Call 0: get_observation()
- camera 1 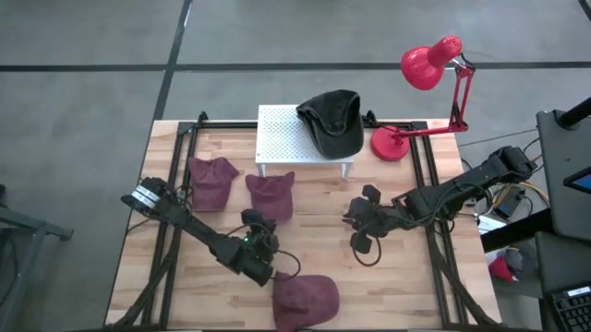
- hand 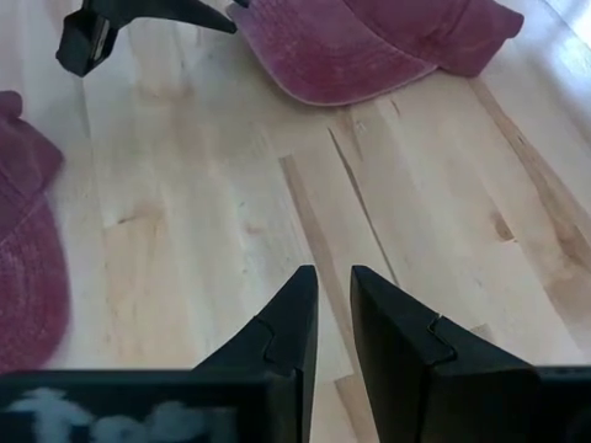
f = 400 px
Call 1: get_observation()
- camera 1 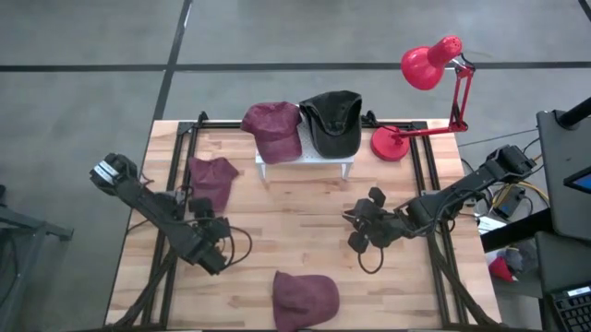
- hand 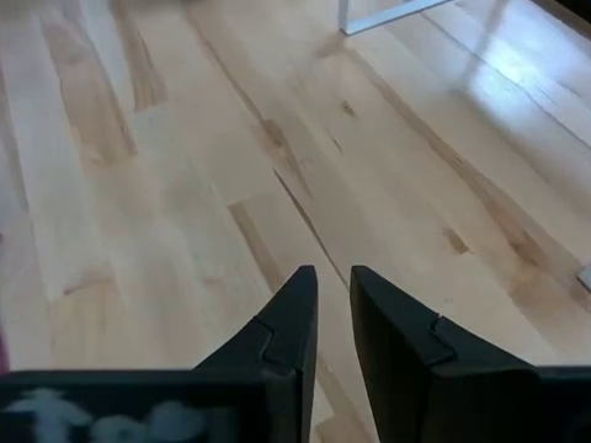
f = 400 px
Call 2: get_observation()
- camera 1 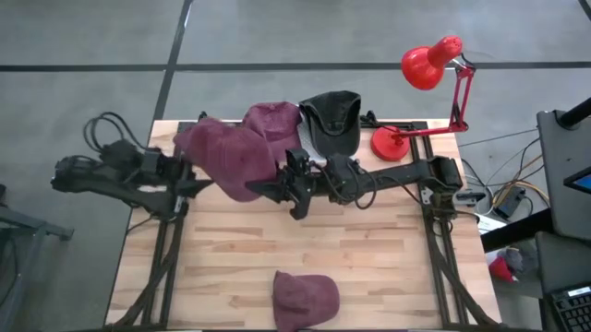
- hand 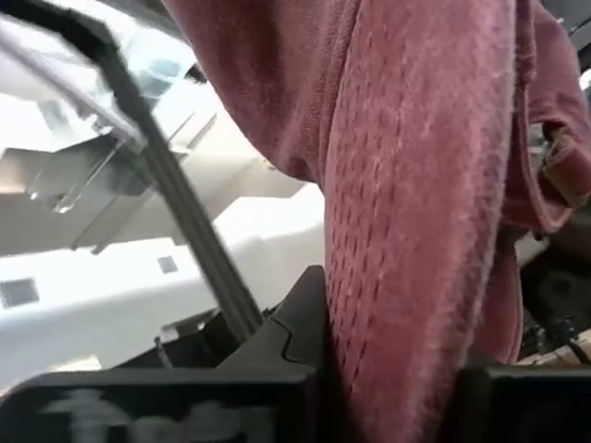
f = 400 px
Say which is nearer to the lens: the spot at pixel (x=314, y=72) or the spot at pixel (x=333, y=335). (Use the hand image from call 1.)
The spot at pixel (x=333, y=335)
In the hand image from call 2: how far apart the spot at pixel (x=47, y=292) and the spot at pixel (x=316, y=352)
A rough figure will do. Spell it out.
Three thousand three hundred seventy-eight millimetres
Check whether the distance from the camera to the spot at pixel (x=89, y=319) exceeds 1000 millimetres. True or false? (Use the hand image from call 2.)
True
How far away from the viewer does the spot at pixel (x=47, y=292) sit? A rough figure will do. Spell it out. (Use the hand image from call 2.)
Two thousand eight hundred ninety-one millimetres
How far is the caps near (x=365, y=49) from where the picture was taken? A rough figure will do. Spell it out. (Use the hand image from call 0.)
Two hundred ninety-two millimetres
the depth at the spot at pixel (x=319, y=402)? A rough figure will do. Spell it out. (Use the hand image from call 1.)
Two hundred twenty-four millimetres
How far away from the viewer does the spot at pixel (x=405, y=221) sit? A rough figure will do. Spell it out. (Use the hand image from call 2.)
Sixty-seven millimetres
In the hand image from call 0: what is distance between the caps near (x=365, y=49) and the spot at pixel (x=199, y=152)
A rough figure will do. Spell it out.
One hundred forty-three millimetres
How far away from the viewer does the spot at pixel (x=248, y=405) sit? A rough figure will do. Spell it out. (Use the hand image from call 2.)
Thirty-four millimetres
